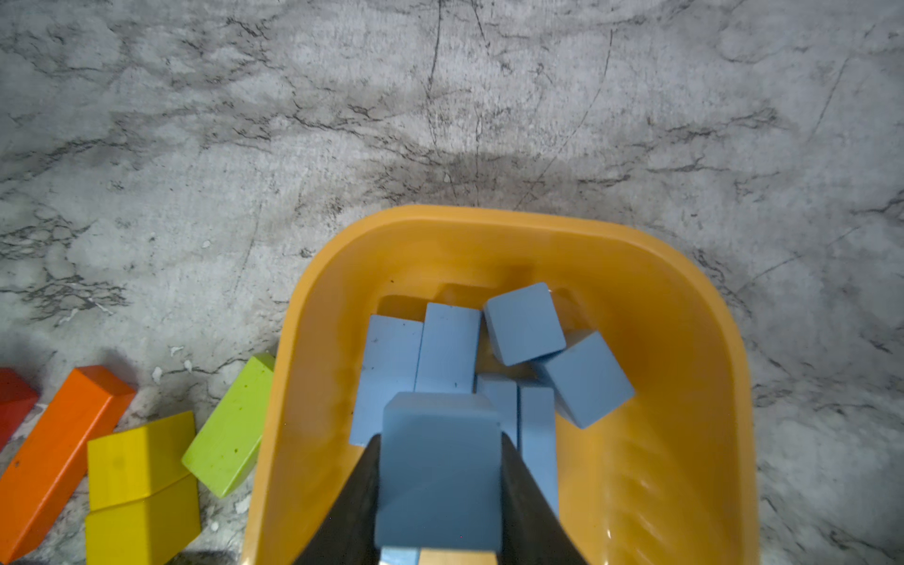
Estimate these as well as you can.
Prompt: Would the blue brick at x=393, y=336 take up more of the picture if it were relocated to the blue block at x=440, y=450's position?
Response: yes

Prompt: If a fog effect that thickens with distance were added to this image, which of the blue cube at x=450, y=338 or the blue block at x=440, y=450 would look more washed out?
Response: the blue cube

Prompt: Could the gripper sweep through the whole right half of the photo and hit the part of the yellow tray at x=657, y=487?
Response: yes

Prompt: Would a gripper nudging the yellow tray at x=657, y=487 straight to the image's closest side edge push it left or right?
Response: right

